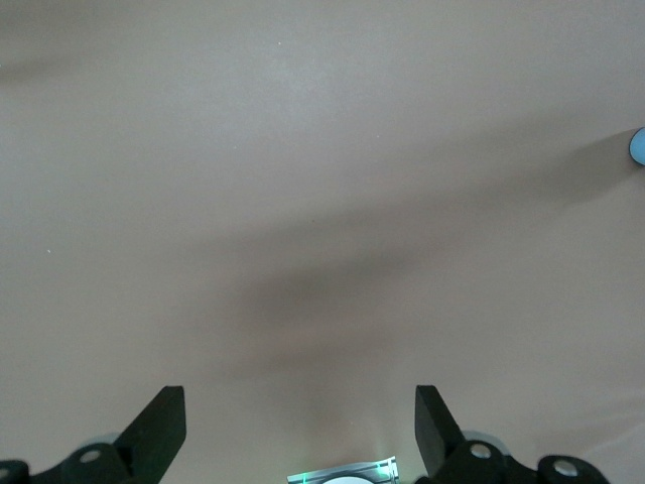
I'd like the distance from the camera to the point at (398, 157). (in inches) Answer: 20.0 in
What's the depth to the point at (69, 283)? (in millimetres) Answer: 543 mm
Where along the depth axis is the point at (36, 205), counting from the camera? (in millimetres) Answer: 512 mm
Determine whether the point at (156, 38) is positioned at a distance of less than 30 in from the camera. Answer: yes
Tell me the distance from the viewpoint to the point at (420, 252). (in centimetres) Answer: 54.8 cm
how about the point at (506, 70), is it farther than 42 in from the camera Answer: no
